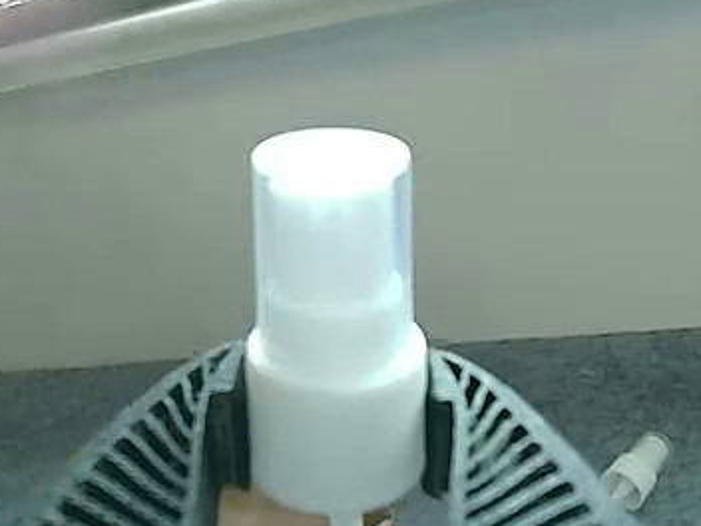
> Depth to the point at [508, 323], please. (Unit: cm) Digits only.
60.2
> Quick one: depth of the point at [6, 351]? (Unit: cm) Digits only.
77.5
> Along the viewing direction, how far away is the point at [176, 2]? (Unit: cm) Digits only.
51.8
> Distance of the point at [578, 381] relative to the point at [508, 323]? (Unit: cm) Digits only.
7.2
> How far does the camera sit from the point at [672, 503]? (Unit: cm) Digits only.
44.9
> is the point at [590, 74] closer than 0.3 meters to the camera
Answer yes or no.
No.
